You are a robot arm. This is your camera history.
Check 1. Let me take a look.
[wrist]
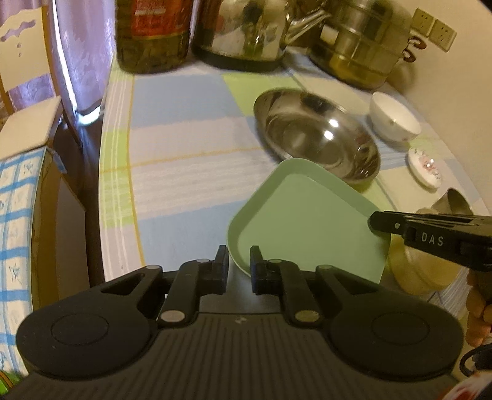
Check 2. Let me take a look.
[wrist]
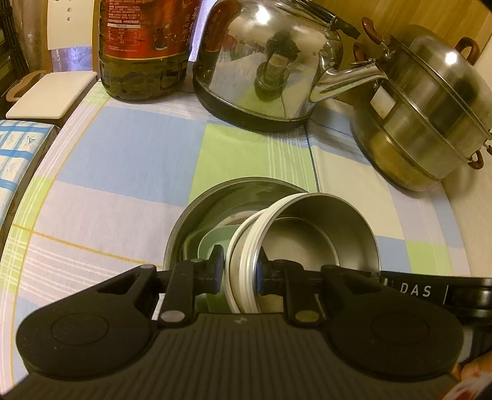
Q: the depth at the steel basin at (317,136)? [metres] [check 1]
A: 0.346 metres
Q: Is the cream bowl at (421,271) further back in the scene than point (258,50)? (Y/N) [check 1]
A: N
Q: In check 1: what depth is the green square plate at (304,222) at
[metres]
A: 0.201 metres
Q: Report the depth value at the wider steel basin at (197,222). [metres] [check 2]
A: 0.216 metres
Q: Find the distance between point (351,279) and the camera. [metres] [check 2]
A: 0.081 metres
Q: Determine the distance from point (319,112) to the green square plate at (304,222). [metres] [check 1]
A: 0.257 metres
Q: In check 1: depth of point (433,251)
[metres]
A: 0.117 metres
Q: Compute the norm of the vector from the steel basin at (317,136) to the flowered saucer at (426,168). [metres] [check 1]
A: 0.280 metres
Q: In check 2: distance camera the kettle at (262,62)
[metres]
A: 0.269 metres
